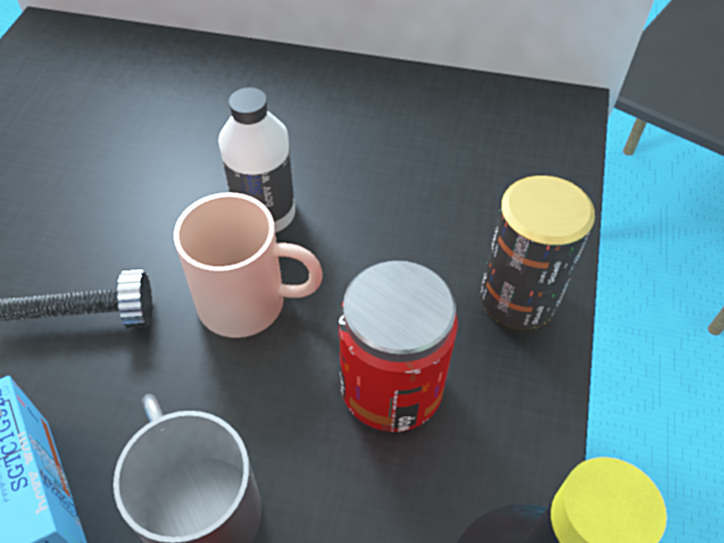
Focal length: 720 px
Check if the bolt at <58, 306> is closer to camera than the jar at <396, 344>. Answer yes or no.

no

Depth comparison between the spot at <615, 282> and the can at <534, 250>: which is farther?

spot at <615, 282>

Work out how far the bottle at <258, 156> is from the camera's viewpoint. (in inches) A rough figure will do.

23

